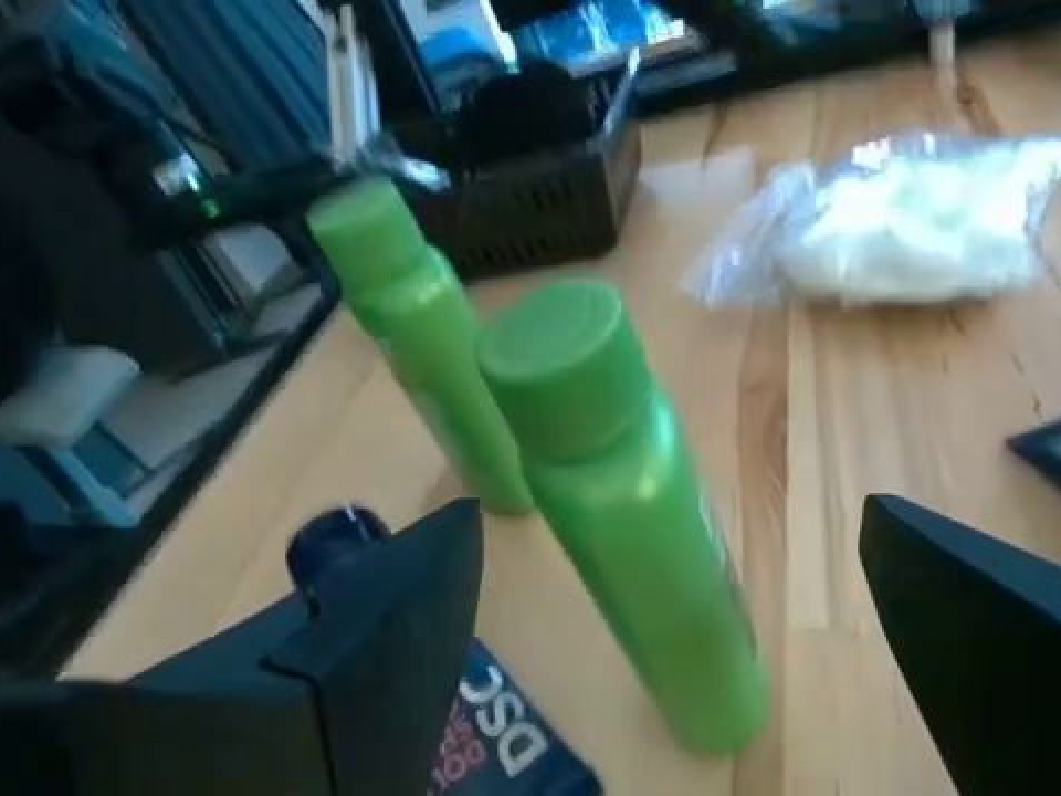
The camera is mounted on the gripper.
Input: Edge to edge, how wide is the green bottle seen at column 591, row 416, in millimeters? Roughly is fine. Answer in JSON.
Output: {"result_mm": 24}
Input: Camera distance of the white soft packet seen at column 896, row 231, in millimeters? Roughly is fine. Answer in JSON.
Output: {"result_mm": 217}
